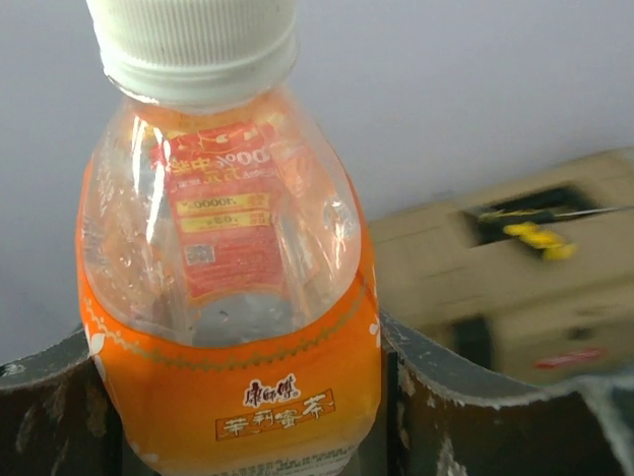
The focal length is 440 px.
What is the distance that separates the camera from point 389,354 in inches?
3.50

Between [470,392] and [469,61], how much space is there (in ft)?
1.88

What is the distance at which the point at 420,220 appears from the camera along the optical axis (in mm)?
634

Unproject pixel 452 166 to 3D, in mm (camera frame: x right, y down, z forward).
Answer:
(192, -103, 646)

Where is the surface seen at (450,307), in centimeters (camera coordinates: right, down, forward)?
(15.0, 7.9, 51.1)

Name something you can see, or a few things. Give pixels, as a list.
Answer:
- orange-labelled tea bottle (232, 298)

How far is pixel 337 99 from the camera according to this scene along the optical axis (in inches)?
22.00

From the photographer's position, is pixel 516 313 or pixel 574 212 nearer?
pixel 516 313

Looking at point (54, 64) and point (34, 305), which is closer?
point (54, 64)

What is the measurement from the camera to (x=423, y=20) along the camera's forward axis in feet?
1.70

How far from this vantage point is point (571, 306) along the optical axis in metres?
0.51

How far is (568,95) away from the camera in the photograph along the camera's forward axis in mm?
606

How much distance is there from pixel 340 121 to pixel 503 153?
0.24m

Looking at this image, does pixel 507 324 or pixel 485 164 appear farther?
pixel 485 164

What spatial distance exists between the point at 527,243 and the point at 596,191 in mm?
136

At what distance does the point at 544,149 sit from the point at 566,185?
70 millimetres

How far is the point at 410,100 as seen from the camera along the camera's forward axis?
576mm

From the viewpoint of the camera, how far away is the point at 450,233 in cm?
59.9
